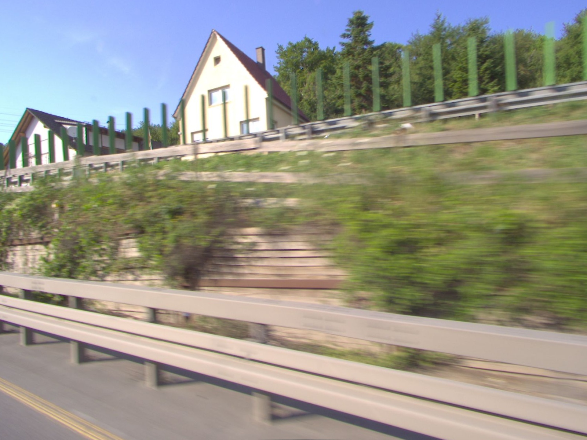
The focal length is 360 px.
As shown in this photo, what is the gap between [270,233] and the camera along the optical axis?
4847 mm

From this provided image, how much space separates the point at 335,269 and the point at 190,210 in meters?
2.47

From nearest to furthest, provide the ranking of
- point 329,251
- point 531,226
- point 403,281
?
point 531,226 < point 403,281 < point 329,251

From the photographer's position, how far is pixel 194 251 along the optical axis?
520 cm

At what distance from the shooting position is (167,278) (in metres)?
5.50

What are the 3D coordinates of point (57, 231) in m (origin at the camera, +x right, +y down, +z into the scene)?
(-4.84, 0.24, 7.50)

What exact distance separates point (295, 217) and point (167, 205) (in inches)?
87.1

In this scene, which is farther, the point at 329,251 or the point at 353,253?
the point at 329,251

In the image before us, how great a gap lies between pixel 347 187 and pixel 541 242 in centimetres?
229

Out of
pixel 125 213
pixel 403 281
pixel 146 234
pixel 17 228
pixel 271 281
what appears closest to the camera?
pixel 403 281

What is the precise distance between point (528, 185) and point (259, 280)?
10.9 feet

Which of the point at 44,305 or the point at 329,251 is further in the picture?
the point at 44,305

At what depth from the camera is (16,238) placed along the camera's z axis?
27.4ft

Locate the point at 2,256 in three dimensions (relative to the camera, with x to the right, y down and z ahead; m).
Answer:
(-6.99, 0.84, 8.81)

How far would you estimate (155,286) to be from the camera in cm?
591

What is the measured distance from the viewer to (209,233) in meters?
5.19

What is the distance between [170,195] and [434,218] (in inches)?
155

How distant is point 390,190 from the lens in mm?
4222

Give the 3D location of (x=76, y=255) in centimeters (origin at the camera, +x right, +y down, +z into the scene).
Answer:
(-419, 67, 704)

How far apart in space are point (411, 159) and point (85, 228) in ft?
19.9

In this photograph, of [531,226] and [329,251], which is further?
[329,251]

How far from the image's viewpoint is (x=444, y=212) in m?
3.75

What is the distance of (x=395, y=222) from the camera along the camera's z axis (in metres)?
3.88
